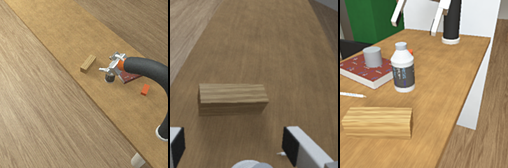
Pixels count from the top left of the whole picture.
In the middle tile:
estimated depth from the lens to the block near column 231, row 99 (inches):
13.2
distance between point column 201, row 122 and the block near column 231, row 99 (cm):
7.4
